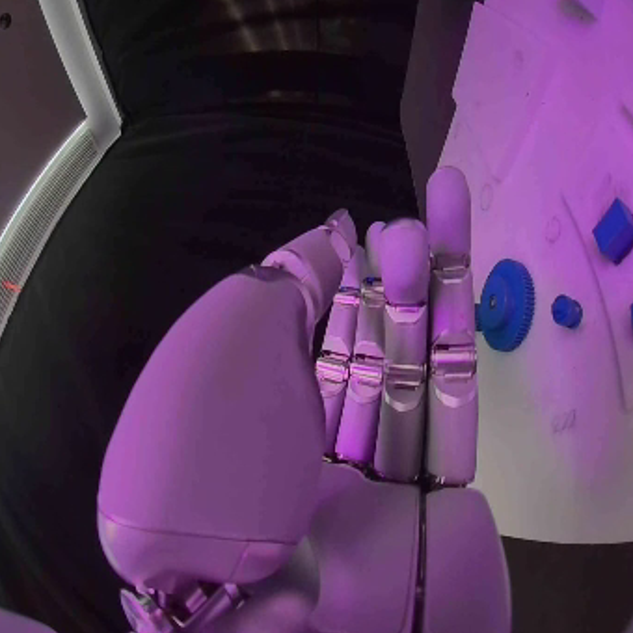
1. If I drew a straight line from the surface at [151, 315] to the surface at [99, 363], how long would it be?
Options: 12.1 cm | 25.0 cm
25.0 cm
2. So is the surface at [84, 179] further from the camera than 40 cm, would you say?
Options: No | Yes
Yes
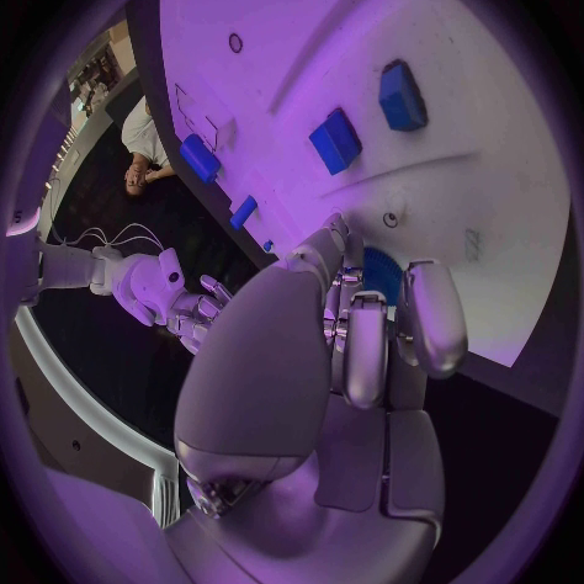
3. If I drew a straight line from the surface at [428, 212] to the surface at [419, 170], how long would it be?
Options: 1.1 cm | 2.2 cm
2.2 cm
4. So is the surface at [373, 143] further from the camera than 5 cm, would you say?
Options: Yes | No
Yes
